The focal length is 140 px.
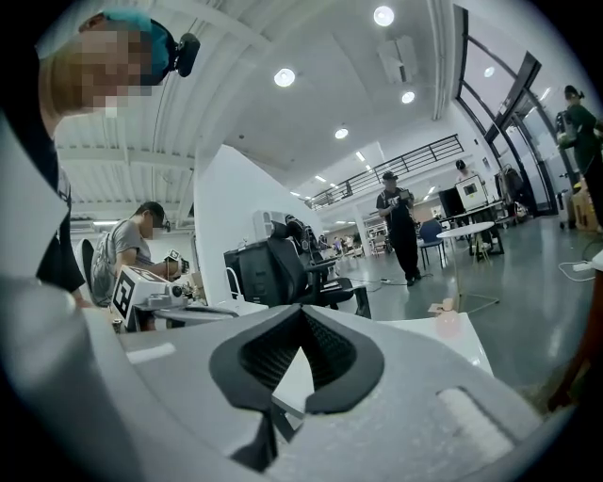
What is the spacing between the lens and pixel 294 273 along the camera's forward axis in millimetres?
1208

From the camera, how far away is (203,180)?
1.48 m

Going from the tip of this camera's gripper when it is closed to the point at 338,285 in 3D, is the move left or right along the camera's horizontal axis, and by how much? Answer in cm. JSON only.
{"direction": "right", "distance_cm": 32.8}

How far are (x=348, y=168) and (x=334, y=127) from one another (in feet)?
8.49

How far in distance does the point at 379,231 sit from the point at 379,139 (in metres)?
4.21

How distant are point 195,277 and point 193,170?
1666mm

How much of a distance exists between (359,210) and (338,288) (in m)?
5.40

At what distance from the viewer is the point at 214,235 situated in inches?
57.31

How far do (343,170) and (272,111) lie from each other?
15.263 feet

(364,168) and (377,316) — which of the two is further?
(364,168)

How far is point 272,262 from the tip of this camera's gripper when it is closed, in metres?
1.33

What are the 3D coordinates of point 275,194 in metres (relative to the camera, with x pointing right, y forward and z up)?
(-0.695, 3.671, 1.120)

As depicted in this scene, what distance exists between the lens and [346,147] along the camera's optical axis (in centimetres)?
587.0

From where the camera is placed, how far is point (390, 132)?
4785 mm

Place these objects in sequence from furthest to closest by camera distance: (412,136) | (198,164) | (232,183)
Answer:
(412,136), (232,183), (198,164)

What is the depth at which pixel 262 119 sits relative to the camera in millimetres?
4016

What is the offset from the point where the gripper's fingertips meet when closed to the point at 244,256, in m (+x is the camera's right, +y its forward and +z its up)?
(-0.639, 1.425, -0.177)

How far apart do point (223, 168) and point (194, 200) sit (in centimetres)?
138.2

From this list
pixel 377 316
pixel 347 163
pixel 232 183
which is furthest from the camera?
pixel 347 163

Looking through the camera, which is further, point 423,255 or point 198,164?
point 423,255

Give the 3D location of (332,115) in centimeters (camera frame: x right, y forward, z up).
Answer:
(113.0, 427.1, 449.5)

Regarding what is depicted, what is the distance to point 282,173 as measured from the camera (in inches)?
281.61

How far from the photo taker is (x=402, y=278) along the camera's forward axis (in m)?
2.00

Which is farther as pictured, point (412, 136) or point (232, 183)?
point (412, 136)

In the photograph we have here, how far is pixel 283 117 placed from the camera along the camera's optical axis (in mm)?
4129

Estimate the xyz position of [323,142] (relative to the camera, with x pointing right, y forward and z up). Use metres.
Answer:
(0.974, 5.596, 4.157)

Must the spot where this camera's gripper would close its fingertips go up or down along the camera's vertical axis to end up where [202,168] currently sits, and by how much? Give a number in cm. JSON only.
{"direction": "up", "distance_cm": 91.8}
